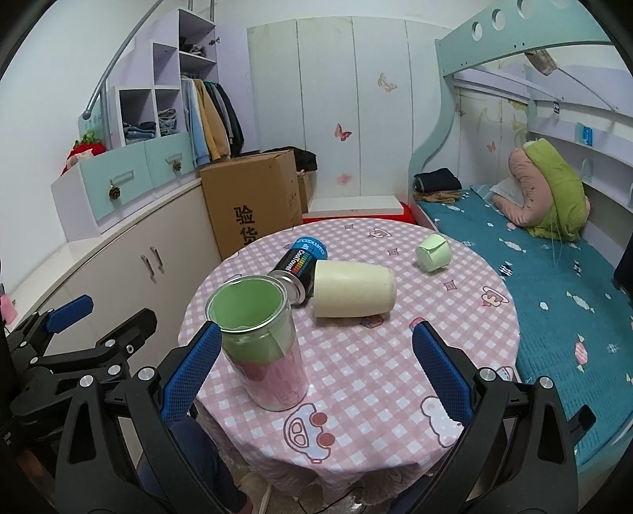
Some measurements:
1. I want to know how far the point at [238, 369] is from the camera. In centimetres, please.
about 18.1 centimetres
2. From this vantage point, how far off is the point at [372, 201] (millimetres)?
about 1701 millimetres
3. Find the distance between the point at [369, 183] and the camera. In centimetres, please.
about 177.2 centimetres
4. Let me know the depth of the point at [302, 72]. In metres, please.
about 1.381 metres
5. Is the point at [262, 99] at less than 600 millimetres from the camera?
no
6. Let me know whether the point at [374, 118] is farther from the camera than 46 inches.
yes
